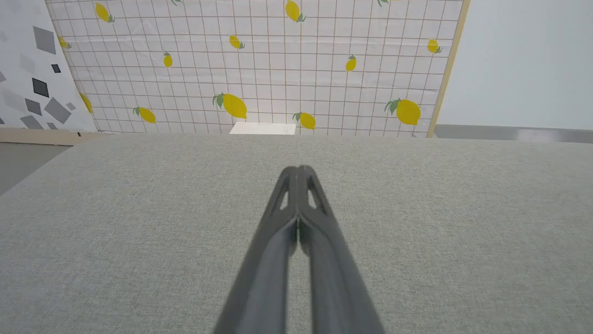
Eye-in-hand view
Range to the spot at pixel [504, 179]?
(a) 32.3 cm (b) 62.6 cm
a
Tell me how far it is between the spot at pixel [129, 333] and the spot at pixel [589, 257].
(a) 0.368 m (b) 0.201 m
a
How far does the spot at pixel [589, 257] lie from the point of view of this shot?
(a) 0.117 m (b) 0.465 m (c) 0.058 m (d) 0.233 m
d
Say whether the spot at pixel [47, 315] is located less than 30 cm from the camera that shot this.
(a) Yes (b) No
a
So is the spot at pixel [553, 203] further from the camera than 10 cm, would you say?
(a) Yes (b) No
a
